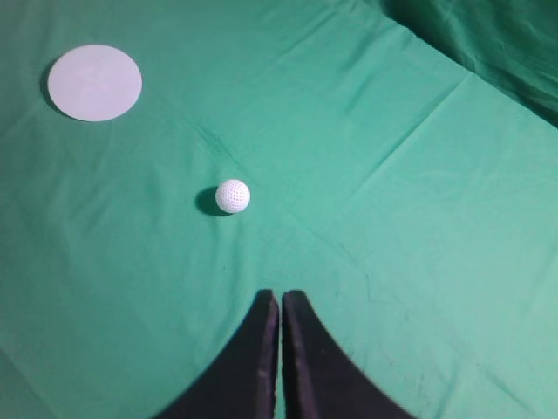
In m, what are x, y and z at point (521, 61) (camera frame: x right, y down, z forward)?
(0.344, -0.190, 0.617)

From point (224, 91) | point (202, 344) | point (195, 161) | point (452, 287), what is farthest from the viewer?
point (224, 91)

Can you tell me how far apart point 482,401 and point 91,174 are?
0.51 meters

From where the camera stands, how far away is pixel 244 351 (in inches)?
3.27

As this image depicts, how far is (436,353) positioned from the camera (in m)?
0.46

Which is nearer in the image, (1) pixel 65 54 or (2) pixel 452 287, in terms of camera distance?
(2) pixel 452 287

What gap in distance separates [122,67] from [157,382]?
1.418 ft

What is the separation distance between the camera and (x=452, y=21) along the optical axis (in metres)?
0.66

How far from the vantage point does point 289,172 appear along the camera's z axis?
557 mm

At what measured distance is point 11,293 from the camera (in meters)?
0.47

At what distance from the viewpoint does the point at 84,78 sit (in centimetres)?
61.1

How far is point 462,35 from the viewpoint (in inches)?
25.96

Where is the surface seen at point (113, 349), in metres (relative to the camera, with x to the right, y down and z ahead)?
(-0.172, 0.159, 0.443)

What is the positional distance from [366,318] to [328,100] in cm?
30.8

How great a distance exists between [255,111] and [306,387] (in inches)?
21.79

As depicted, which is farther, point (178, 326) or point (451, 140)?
point (451, 140)

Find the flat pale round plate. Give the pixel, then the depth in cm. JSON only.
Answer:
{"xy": [94, 82], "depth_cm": 60.9}

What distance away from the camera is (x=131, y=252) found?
1.623 ft
